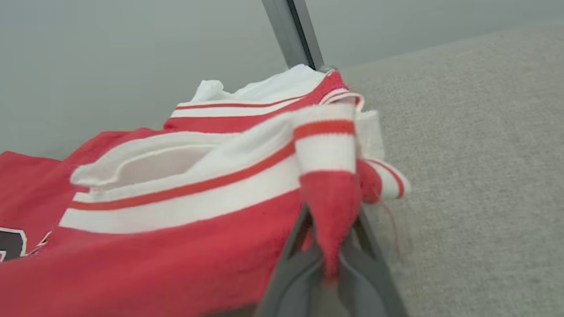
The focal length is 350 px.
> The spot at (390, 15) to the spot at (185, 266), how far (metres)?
0.552 metres
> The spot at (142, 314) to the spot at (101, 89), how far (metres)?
0.704 metres
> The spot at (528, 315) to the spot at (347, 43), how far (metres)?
0.554 metres
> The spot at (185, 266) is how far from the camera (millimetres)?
118 millimetres
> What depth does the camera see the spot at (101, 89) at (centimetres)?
73.6 centimetres
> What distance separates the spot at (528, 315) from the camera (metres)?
0.108 metres
